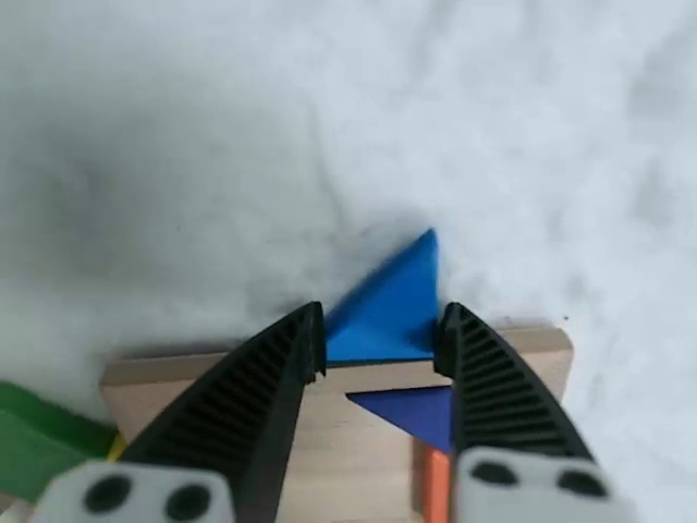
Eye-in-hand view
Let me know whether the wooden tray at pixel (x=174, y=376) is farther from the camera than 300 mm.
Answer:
No
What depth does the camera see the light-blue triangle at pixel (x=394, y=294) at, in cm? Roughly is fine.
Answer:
11 cm
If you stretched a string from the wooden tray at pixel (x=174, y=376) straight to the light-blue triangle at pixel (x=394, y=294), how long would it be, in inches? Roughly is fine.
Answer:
2 in
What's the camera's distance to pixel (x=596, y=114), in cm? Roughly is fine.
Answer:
10 cm
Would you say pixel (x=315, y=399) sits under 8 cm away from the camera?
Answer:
No
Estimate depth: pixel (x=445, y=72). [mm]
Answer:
93 mm
